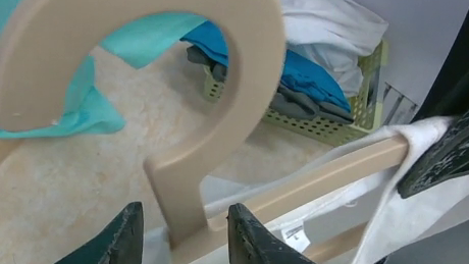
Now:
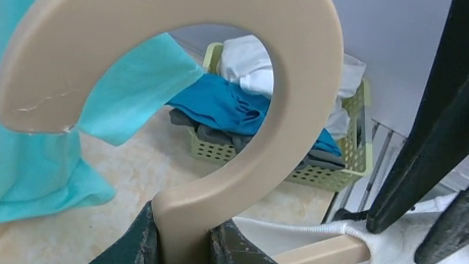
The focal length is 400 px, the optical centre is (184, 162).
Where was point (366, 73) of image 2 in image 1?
[387, 33]
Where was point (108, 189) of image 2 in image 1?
[118, 119]
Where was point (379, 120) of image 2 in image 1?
[392, 84]
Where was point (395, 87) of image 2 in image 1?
[413, 50]
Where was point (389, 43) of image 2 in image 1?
[416, 3]
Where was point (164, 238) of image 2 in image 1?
on the gripper
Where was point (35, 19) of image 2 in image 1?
moved
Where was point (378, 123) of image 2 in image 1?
[390, 87]
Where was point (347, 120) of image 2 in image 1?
[360, 79]
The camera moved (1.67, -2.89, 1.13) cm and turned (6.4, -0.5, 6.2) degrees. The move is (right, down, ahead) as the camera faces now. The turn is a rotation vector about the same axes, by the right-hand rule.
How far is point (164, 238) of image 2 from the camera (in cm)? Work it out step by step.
Match in image 1: it moves with the camera, so can't triangulate
Depth ≈ 10.9 cm
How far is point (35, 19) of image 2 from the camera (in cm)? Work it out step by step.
Match in image 1: it moved, so can't triangulate
Depth ≈ 7.4 cm
